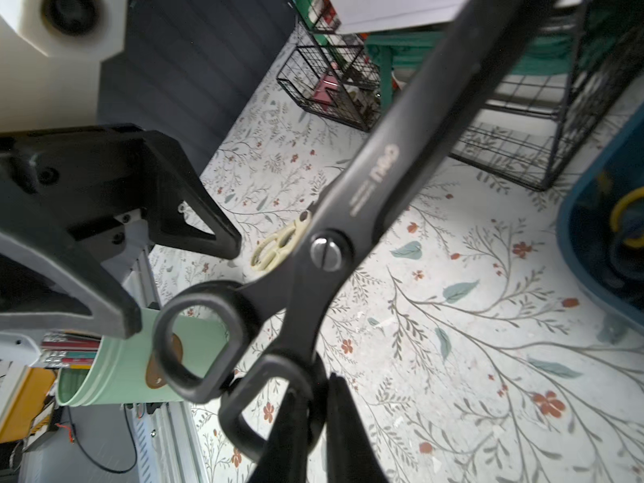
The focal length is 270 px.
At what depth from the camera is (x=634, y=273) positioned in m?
0.169

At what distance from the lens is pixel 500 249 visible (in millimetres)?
238

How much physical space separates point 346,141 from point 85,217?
0.328m

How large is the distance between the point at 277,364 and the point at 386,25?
222 millimetres

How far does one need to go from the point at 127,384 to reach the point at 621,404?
423 millimetres

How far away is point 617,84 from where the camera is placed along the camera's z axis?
0.720ft

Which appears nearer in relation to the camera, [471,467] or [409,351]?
[471,467]

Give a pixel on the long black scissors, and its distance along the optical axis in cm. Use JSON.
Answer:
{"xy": [367, 179], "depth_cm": 5.4}

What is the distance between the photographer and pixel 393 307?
0.275 metres

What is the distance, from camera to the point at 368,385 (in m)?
0.263

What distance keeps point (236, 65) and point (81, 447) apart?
2.673ft

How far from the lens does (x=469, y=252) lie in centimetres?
25.2

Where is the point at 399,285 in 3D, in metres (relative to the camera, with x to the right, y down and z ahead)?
(0.080, 0.042, 0.279)

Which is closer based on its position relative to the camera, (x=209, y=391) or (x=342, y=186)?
(x=342, y=186)

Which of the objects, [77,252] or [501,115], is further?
[501,115]

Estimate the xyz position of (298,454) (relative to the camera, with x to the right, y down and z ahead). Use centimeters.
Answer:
(-0.5, 4.5, 6.2)

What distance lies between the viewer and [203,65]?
0.606 metres

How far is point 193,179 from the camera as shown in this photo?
0.154 m
